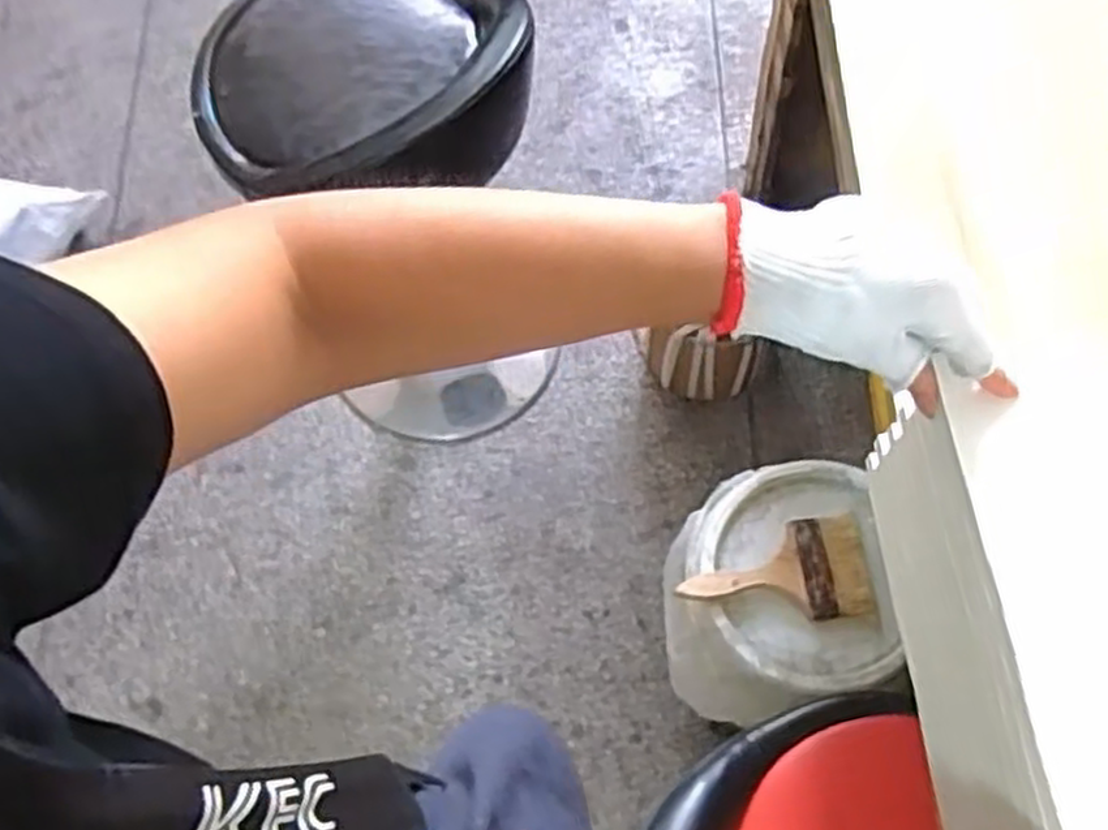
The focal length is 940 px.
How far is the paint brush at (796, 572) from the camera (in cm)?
94.6
